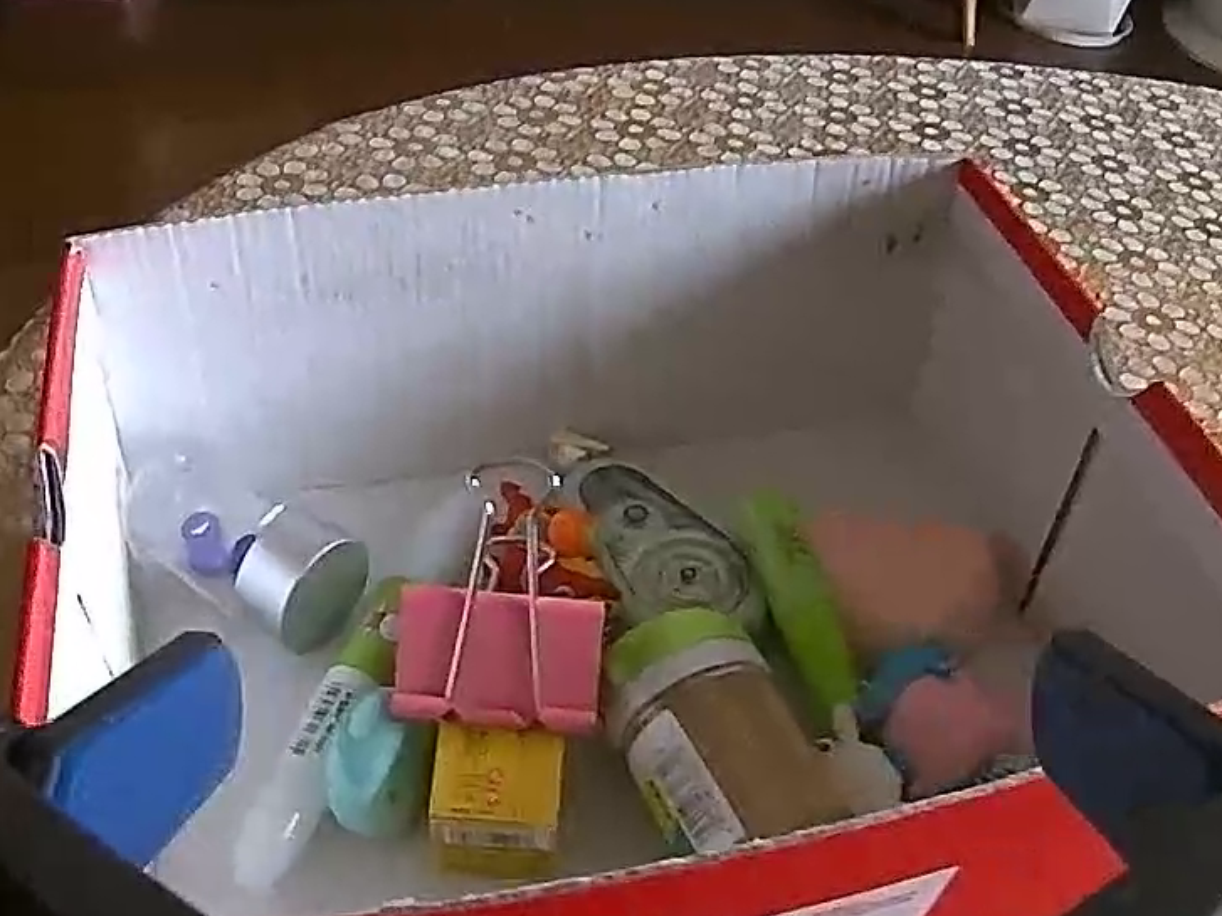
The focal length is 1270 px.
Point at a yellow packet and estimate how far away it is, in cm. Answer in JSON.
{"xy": [495, 789], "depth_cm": 28.6}
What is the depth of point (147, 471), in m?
0.37
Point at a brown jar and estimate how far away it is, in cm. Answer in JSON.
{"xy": [738, 730], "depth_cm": 29.5}
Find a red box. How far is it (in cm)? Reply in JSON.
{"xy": [772, 906], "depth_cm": 22.0}
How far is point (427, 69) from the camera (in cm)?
166.6
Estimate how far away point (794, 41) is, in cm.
178.3
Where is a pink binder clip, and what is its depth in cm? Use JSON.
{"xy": [498, 658], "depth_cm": 29.8}
